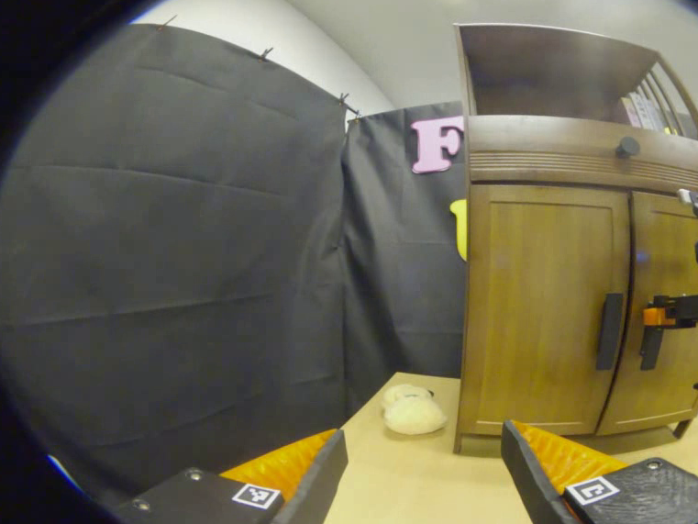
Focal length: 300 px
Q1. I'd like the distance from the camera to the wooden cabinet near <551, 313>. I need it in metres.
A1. roughly 0.381m

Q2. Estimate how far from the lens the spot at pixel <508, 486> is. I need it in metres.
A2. roughly 0.332m

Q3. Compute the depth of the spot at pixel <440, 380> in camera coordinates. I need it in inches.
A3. roughly 39.2in

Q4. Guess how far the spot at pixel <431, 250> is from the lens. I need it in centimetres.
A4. roughly 113.1cm

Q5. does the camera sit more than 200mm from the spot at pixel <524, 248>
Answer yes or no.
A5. yes

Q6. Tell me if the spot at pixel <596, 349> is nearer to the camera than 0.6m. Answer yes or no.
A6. yes

